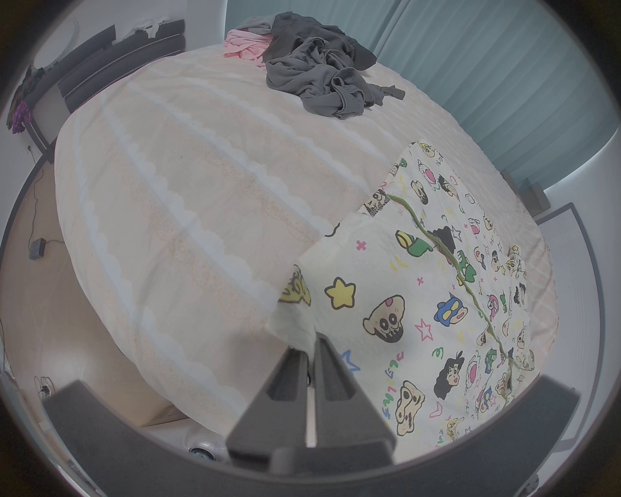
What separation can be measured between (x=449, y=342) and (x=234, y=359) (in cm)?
21.2

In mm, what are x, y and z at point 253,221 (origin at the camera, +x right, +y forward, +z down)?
(-47, 134, -22)

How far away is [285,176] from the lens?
157 millimetres

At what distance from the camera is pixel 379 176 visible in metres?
0.193

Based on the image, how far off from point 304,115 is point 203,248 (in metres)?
0.223

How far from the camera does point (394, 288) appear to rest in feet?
0.450

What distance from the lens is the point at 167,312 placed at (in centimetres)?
9.3

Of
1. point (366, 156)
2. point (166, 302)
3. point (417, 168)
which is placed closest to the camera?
point (166, 302)

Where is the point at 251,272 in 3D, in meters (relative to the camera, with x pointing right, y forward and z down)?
(-0.044, 0.120, 0.018)

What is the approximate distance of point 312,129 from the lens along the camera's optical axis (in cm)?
19.6

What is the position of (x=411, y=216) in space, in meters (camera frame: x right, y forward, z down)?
(0.123, 0.184, -0.039)

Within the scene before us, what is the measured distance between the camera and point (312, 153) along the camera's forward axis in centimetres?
17.8

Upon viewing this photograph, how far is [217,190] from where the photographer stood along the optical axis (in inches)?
5.24

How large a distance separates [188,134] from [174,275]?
0.164 meters

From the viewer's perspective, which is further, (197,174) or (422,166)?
(422,166)

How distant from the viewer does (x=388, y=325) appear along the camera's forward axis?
125mm

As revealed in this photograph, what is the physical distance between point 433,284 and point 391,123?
31.7 cm

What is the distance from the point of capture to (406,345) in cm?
12.3

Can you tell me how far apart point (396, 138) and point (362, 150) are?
4.36 inches

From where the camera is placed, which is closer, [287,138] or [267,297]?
[267,297]

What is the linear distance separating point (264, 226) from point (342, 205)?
0.081 m

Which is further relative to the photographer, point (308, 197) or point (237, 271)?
point (308, 197)

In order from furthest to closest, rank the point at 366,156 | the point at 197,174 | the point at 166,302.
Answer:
the point at 366,156 → the point at 197,174 → the point at 166,302
